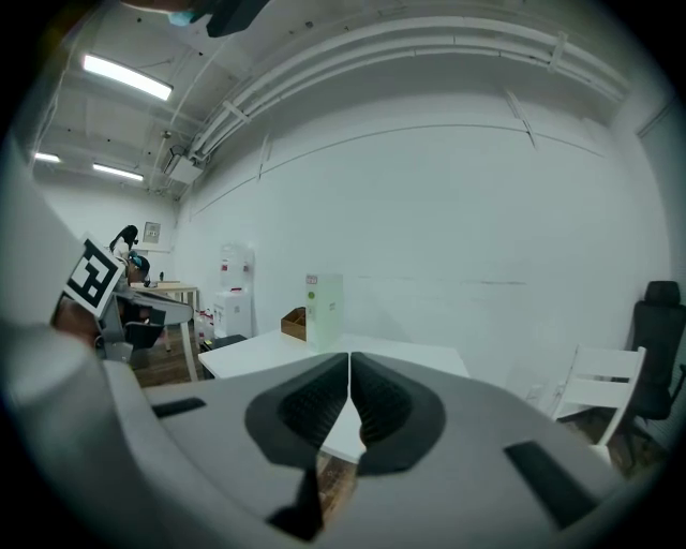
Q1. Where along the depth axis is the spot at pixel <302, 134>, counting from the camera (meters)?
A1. 1.335

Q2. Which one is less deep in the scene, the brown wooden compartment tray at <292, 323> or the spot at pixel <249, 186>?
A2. brown wooden compartment tray at <292, 323>

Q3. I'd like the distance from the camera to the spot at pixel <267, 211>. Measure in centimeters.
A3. 144.4

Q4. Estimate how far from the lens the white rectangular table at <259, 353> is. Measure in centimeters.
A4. 57.8

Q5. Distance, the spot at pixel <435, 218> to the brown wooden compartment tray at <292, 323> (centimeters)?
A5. 98.7

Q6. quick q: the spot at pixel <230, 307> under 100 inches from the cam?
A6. Yes.

